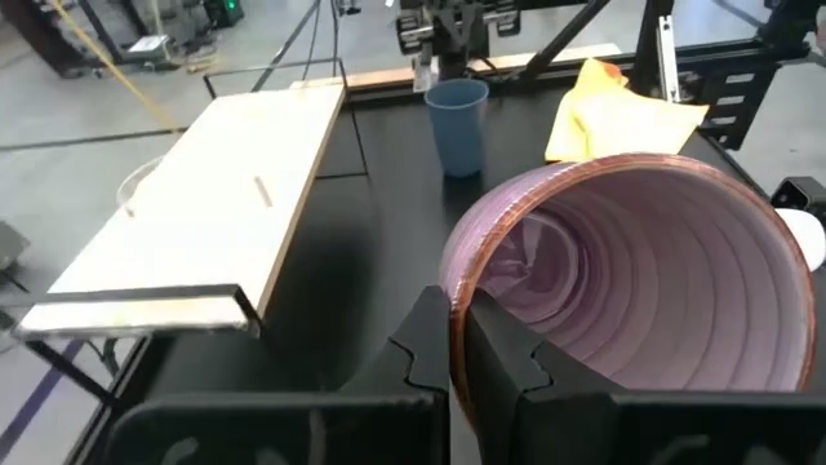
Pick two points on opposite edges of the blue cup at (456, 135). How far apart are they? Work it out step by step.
Physical size: about 13.8 cm
Edges: (456, 79), (456, 176)
Apparent size = 176 - 79 = 97 px
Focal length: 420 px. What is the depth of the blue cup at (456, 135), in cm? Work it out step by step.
Depth = focal length * physical size / apparent size = 420 * 13.8 / 97 = 59.8 cm
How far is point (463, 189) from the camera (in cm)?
61.4
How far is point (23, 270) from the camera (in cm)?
199.9
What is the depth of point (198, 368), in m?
0.456
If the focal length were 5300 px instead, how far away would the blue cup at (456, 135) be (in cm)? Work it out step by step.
Depth = focal length * physical size / apparent size = 5300 * 13.8 / 97 = 754.0 cm
